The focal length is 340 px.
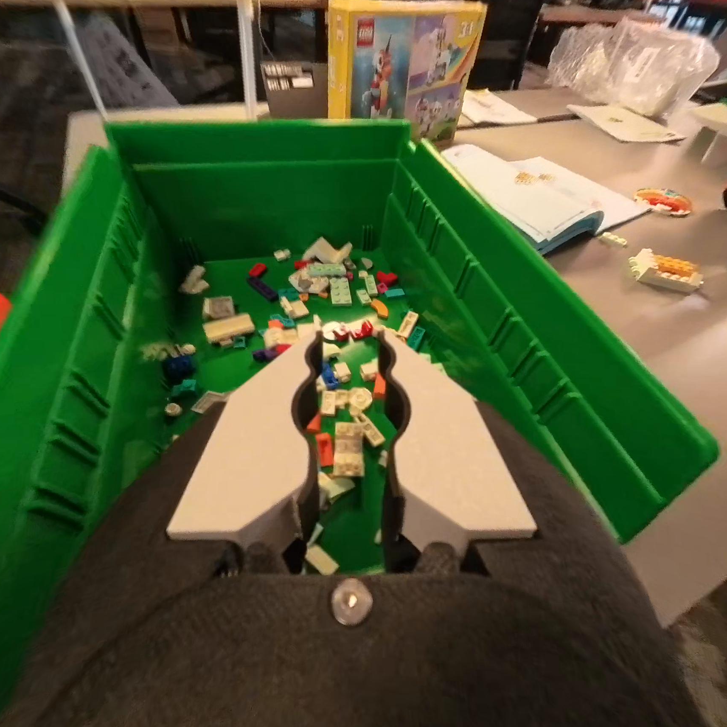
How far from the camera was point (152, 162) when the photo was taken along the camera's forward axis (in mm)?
231

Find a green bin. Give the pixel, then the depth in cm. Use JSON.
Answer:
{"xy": [498, 314], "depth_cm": 18.4}

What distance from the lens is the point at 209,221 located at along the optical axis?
26.7cm

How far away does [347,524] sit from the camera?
0.17 metres

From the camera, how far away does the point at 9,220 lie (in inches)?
60.29

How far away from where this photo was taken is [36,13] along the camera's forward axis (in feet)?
11.70

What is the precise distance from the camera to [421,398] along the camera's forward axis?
97 mm

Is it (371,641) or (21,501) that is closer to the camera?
(371,641)

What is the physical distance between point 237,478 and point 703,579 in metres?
0.24

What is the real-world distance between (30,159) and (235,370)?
2.70 m

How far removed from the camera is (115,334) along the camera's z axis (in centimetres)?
16.8

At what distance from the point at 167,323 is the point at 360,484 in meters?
0.17

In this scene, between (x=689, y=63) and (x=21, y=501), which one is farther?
(x=689, y=63)

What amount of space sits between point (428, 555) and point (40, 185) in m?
2.55

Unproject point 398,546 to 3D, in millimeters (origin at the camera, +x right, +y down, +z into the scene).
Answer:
(17, 88, 164)

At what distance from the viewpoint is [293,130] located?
24.3 centimetres

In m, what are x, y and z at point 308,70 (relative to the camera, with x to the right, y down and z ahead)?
(-0.087, -0.455, 0.538)

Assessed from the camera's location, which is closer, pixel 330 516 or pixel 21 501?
pixel 21 501
